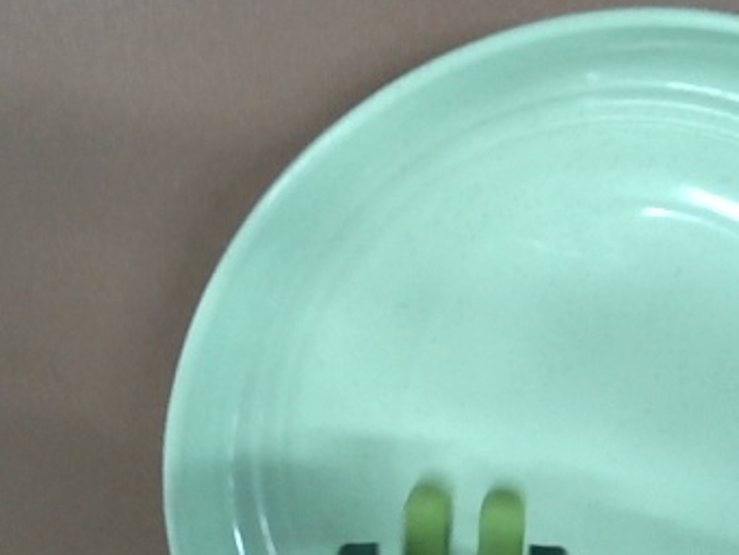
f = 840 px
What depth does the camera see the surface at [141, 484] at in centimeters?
20.5 cm.
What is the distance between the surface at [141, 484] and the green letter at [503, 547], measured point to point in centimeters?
9.2 cm.
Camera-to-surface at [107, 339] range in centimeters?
20.0 cm.
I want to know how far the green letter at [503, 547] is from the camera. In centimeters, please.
15.7 cm.
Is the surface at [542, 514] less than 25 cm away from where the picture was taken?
Yep.
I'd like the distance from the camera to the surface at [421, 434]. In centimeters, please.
19.3 cm.
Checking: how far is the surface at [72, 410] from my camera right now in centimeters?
20.3 cm.
